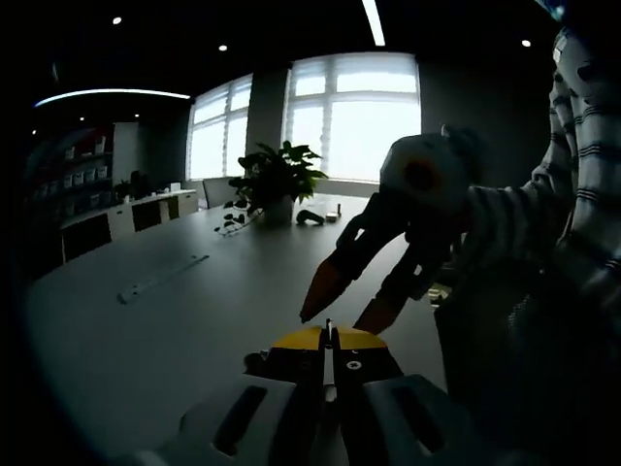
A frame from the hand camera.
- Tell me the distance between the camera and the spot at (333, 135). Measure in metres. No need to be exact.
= 2.4
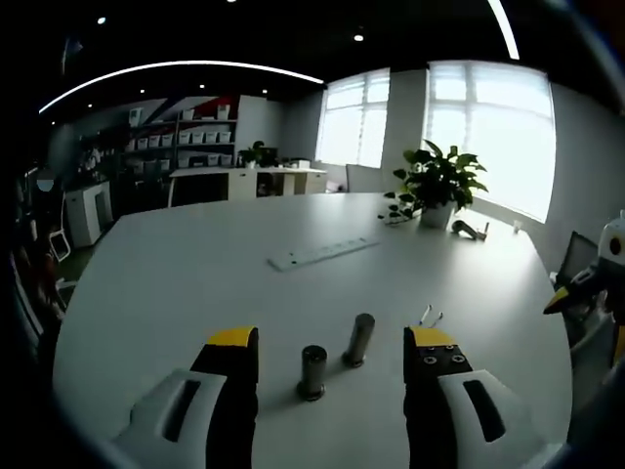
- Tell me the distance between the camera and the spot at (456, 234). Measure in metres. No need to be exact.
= 0.7
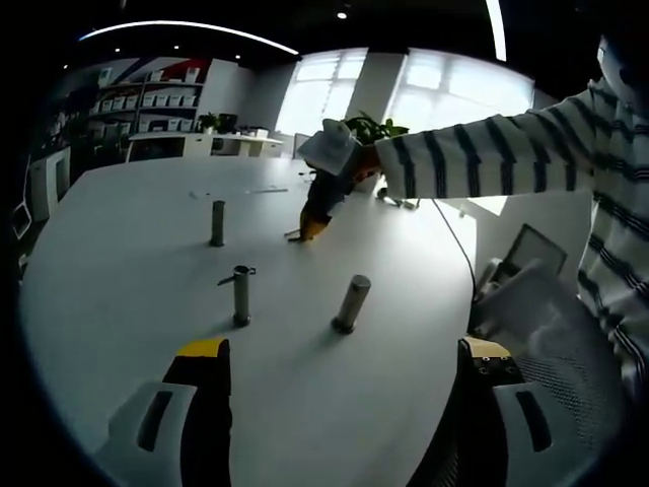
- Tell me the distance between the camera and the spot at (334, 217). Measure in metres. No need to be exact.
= 0.5
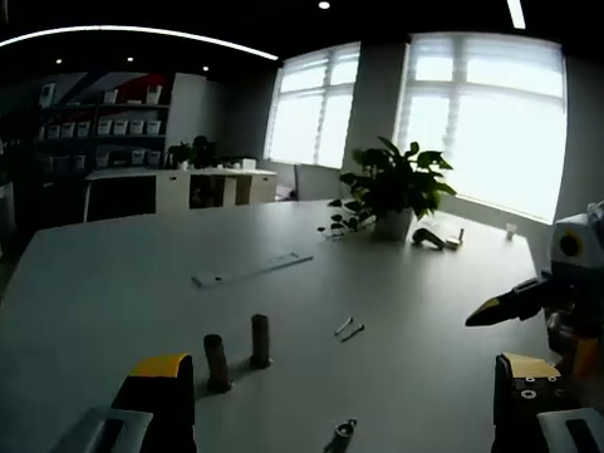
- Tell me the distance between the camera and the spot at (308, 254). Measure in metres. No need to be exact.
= 0.7
